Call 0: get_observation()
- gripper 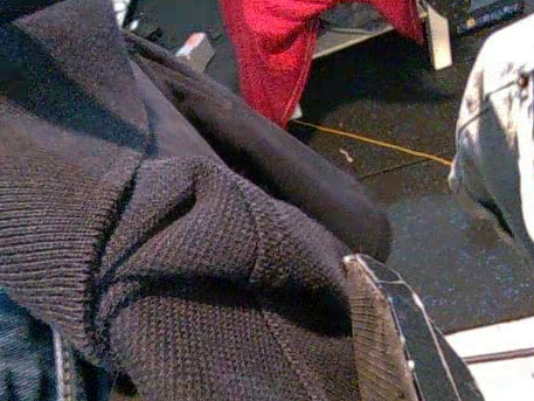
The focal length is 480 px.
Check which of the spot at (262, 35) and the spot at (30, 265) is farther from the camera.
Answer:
spot at (262, 35)
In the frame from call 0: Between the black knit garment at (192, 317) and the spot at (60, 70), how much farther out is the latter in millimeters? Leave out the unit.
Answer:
28
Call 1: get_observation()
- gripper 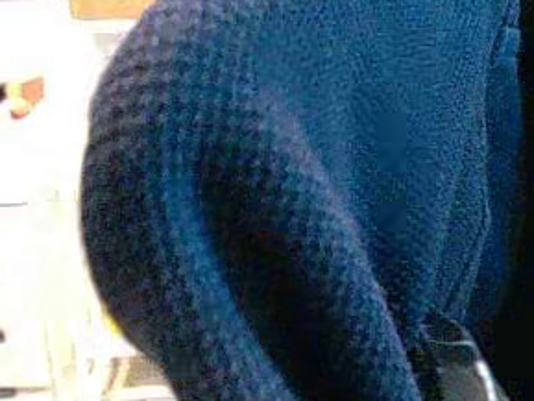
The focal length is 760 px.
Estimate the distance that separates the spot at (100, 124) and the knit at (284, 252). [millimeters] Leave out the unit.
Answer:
18
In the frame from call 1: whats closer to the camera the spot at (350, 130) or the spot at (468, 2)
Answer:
spot at (350, 130)
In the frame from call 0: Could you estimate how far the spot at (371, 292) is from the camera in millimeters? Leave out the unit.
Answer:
89
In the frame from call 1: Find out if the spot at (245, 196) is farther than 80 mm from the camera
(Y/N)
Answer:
N.
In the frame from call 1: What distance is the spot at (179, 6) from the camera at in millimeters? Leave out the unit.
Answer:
64
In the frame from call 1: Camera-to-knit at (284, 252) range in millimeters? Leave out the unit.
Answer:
61
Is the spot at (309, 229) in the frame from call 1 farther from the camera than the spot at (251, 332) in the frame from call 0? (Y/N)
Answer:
N.
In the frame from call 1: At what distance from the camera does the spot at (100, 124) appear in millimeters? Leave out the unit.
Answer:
62
